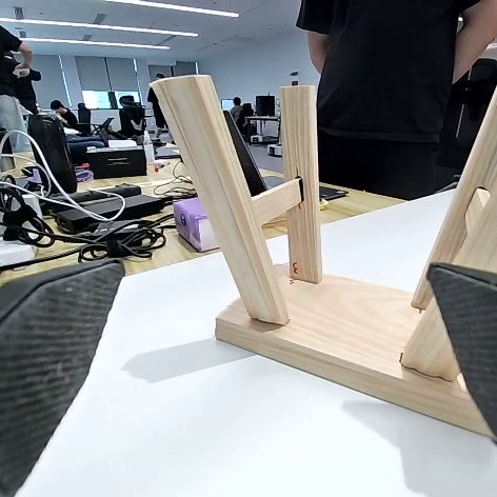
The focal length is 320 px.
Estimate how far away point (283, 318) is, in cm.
28.7
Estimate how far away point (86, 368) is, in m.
0.080
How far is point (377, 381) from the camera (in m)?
0.239
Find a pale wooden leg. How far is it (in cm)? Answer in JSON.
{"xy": [187, 99], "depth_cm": 19.1}
